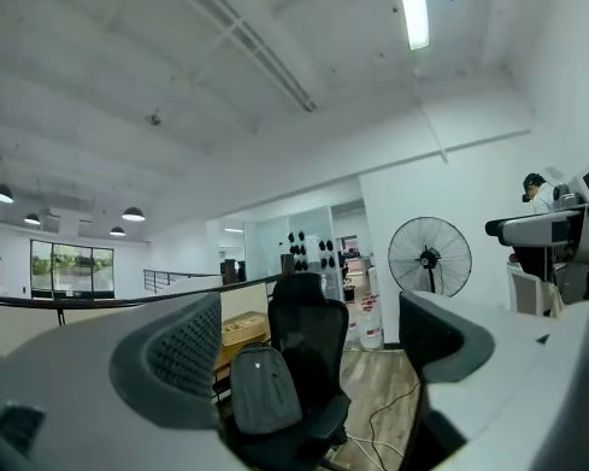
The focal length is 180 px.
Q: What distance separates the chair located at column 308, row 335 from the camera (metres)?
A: 0.925 m
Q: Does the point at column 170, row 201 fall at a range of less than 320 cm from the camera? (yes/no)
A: no
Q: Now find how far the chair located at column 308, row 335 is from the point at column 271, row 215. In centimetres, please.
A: 424.2 cm
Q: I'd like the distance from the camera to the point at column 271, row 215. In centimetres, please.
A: 496.5 cm
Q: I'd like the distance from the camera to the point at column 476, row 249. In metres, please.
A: 1.395 m
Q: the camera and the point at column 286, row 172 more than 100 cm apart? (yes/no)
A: yes
